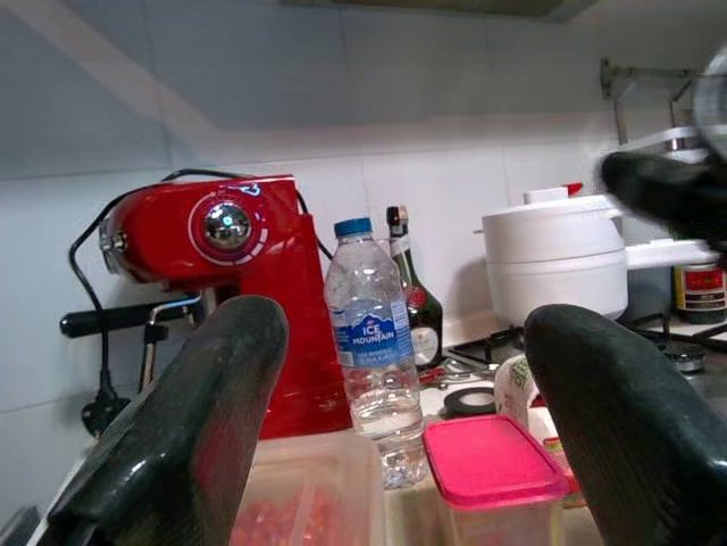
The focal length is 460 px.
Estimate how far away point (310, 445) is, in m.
0.335
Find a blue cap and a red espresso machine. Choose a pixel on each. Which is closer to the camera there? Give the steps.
Blue cap: at (353, 228), depth ≈ 36.7 cm
Red espresso machine: at (283, 267), depth ≈ 48.0 cm
Compare the depths: 36.7 < 48.0
Closer: blue cap
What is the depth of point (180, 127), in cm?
61.7
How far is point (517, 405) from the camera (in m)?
0.311
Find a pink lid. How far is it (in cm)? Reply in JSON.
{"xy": [494, 464], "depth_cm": 25.2}
